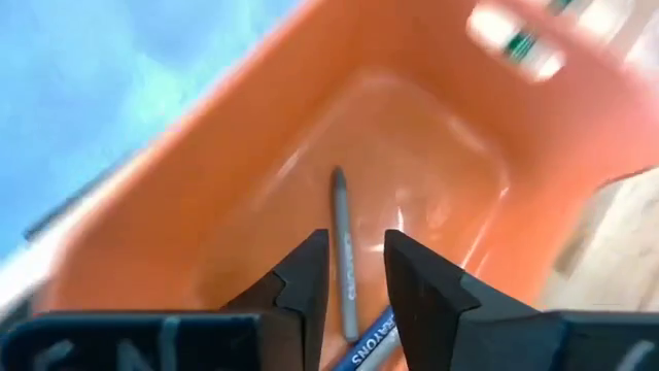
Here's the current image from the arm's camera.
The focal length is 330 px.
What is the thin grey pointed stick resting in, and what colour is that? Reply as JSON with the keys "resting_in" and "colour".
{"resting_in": "bin", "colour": "orange"}

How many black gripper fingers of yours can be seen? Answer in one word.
Two

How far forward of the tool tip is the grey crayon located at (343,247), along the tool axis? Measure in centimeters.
5.5 cm

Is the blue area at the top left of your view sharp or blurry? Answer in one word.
Blurry

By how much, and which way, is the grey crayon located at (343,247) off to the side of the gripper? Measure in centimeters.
left 0.4 cm

